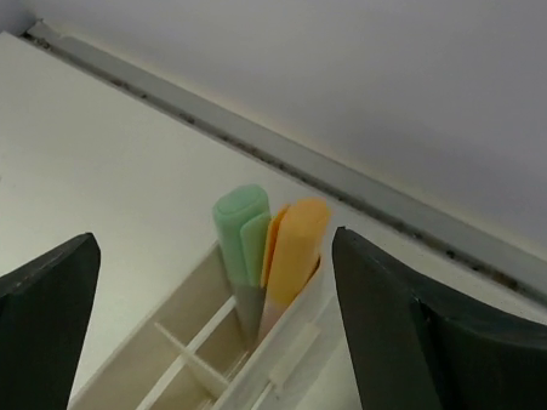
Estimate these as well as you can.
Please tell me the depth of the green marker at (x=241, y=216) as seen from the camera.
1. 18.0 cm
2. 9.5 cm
1

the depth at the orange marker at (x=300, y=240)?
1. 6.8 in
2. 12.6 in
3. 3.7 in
1

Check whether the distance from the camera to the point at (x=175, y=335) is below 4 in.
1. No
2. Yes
1

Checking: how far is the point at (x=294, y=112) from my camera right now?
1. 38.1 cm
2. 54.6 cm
1

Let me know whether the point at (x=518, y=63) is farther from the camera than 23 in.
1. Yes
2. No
2

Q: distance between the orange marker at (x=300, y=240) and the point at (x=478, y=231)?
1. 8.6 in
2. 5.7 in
1

